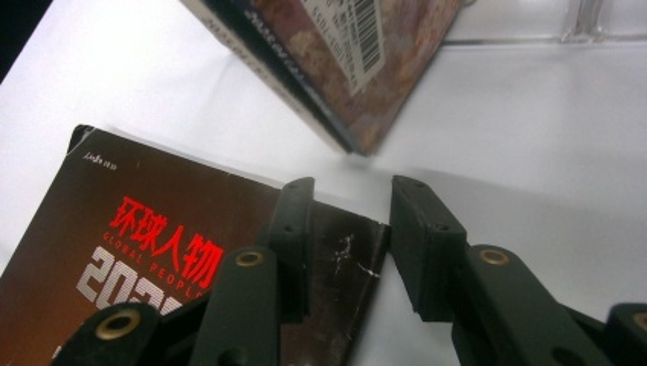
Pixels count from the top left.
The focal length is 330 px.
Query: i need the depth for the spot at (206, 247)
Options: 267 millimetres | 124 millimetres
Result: 124 millimetres
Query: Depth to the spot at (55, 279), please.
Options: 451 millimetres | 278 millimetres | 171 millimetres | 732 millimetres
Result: 171 millimetres
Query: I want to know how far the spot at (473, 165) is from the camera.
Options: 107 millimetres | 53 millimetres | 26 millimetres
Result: 107 millimetres
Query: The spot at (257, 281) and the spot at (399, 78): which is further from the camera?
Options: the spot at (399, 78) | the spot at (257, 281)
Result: the spot at (399, 78)
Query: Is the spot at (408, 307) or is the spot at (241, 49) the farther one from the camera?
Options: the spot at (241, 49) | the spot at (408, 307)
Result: the spot at (408, 307)
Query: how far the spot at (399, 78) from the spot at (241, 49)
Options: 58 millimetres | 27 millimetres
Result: 58 millimetres
